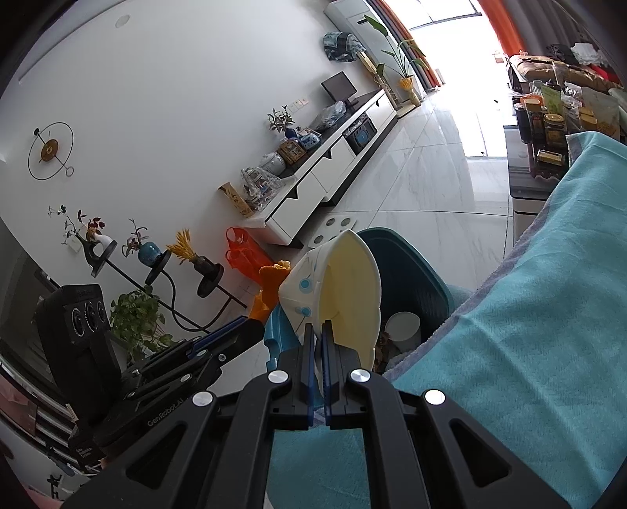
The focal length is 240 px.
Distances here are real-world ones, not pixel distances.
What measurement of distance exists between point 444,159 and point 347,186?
0.822 m

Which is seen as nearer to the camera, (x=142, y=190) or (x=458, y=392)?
(x=458, y=392)

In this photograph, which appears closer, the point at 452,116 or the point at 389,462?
the point at 389,462

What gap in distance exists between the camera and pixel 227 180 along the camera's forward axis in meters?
1.611

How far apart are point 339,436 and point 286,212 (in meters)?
1.553

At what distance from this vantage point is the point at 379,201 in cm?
154.2

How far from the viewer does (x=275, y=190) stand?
1.621 m

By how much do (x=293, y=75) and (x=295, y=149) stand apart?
915mm

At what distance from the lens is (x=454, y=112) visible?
5.644 feet

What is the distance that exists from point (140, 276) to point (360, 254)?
5.698ft

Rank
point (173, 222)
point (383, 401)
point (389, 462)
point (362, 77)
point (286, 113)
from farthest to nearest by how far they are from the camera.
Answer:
point (362, 77)
point (286, 113)
point (173, 222)
point (383, 401)
point (389, 462)

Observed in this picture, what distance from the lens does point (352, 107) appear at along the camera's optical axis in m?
1.981

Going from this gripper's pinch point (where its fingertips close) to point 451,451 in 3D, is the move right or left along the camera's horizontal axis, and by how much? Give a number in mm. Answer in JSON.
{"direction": "right", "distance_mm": 36}

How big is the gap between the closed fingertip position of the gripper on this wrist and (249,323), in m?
0.107

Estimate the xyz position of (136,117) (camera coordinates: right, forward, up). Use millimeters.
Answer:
(-1267, 1090, 1099)

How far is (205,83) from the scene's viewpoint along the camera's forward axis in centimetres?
130.3

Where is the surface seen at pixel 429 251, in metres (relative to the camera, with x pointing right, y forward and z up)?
(0.545, 1.062, 0.097)

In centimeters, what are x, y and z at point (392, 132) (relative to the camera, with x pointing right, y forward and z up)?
(79.2, 211.2, 143.6)

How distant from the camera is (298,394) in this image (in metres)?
0.077

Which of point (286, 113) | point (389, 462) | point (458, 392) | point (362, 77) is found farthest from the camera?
point (362, 77)

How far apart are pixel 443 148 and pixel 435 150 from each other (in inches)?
2.96

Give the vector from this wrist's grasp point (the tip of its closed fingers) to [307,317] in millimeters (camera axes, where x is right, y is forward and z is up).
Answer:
(-6, 3, 11)

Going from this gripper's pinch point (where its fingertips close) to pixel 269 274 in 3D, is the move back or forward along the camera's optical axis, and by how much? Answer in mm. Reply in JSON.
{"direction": "forward", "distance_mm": 79}

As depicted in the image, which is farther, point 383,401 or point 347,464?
point 347,464

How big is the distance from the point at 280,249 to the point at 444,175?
1.284m

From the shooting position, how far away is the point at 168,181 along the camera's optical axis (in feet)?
4.463

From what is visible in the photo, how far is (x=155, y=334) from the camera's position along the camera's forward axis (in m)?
1.368
